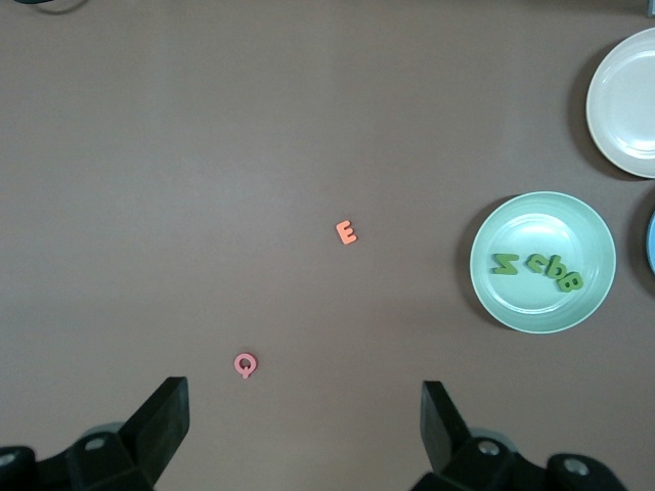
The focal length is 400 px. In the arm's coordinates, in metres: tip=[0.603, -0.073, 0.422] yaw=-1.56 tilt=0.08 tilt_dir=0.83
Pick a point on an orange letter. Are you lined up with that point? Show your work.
Orange letter: at (346, 234)
Spot straight below the gripper: (340, 281)
Gap right in the picture ≈ 0.011 m
Gap up in the picture ≈ 0.069 m
Picture right, in the arm's axes = (cos(yaw), sin(yaw)) = (cos(-1.56), sin(-1.56)) = (0.011, -1.000)
Picture up, in the arm's axes = (-sin(yaw), cos(yaw)) = (1.000, 0.011)
Move = gap right * picture right + gap up * picture up = 0.011 * (0.011, -1.000) + 0.069 * (1.000, 0.011) = (0.069, -0.010) m
Goal = tip + move = (0.603, -0.073) + (0.069, -0.010) = (0.672, -0.083) m
Distance to move = sqrt(0.069^2 + (-0.010)^2) = 0.070 m
Lined up (within 0.02 m)? 0.070 >= 0.02, so no
